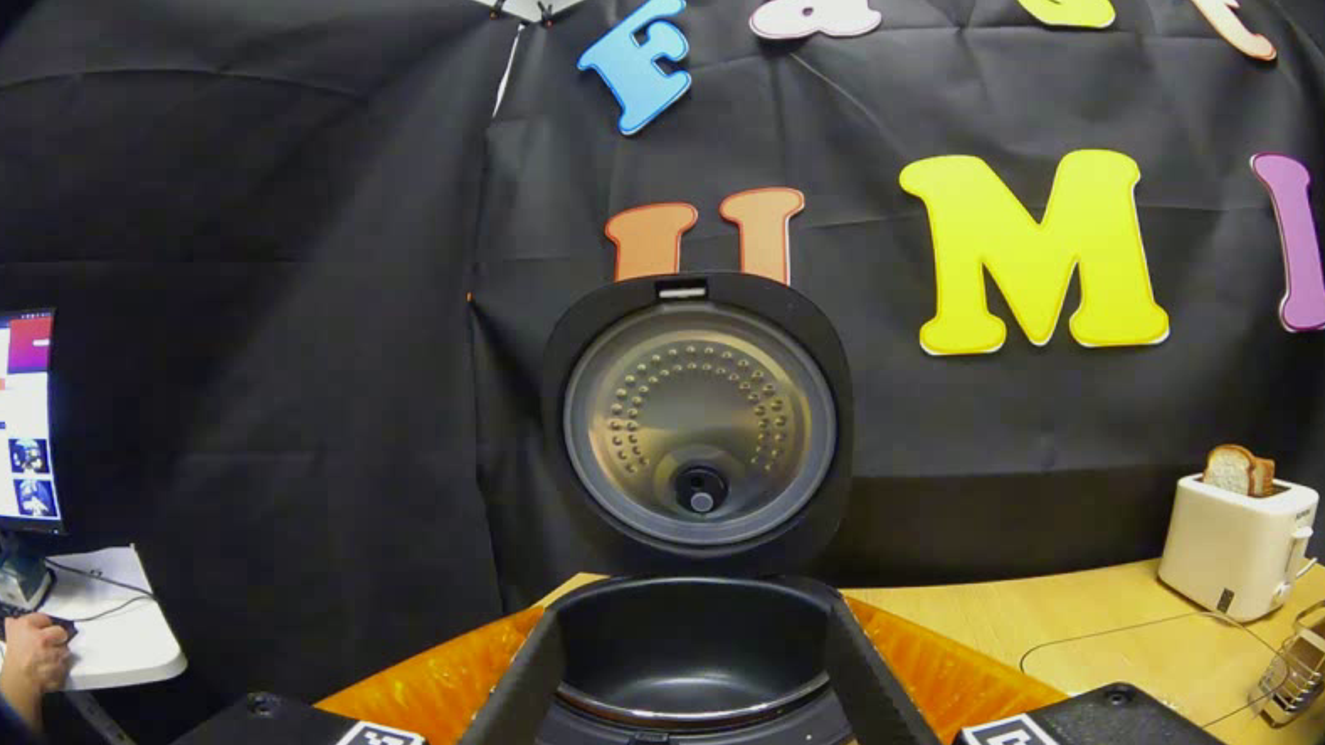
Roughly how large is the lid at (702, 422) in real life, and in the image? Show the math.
True span ~ 21.0 cm
Edge pixels: (543, 422), (848, 422)
Span in the image = 848 - 543 = 305 px
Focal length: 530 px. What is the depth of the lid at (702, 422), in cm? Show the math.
Distance from the camera = focal length * true span / span in the image = 530 * 21.0 / 305 = 36.5 cm
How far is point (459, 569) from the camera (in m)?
0.79
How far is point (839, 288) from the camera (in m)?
0.65
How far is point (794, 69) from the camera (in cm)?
66.6
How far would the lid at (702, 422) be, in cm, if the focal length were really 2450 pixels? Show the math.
Distance from the camera = focal length * true span / span in the image = 2450 * 21.0 / 305 = 168.7 cm
